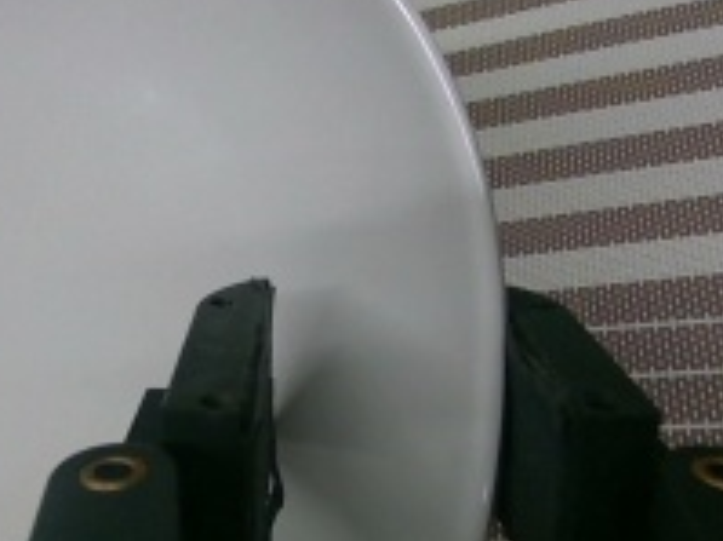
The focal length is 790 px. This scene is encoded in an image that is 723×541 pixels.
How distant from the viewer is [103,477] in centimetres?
6.7

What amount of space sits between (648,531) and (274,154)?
74 millimetres

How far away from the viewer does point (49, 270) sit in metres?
0.15

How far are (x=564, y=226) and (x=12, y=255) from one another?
0.446ft

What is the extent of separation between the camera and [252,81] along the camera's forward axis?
5.00 inches

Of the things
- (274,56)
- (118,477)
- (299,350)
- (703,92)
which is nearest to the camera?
(118,477)

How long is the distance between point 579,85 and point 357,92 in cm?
14.2

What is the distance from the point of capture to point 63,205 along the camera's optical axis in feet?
0.50

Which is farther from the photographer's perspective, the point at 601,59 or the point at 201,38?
the point at 601,59

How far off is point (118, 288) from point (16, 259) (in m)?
0.03

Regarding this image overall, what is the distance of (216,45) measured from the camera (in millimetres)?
134

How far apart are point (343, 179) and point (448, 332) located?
29 millimetres

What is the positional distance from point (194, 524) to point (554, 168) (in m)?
0.17

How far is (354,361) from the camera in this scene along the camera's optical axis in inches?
3.79

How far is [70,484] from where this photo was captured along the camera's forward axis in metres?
0.06

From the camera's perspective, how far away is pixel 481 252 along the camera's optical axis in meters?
0.09

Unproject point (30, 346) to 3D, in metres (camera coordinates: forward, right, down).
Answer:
(0.142, -0.061, 0.014)

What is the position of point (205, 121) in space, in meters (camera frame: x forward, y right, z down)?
(0.134, -0.027, -0.025)

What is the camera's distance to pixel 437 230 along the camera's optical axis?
9.5cm

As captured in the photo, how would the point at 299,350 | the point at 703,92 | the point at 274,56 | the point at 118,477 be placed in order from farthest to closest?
the point at 703,92 > the point at 274,56 > the point at 299,350 > the point at 118,477

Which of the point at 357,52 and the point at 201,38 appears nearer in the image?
the point at 357,52

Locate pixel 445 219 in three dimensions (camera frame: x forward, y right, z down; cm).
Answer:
(9.4, 1.0, -0.6)
